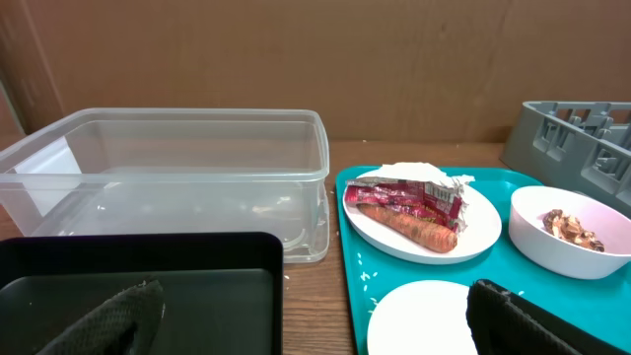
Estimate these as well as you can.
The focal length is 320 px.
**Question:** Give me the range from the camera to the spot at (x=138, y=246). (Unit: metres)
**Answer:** 0.303 meters

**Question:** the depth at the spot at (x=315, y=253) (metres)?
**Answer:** 0.345 meters

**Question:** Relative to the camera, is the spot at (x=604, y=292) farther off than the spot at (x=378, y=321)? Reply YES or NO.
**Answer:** YES

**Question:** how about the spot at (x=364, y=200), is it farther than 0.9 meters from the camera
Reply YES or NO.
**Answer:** NO

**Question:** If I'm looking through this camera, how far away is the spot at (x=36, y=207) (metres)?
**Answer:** 0.310 meters

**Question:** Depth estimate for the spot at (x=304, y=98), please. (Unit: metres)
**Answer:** 0.584 meters

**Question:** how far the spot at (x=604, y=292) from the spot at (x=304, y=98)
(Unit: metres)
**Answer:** 0.485 meters

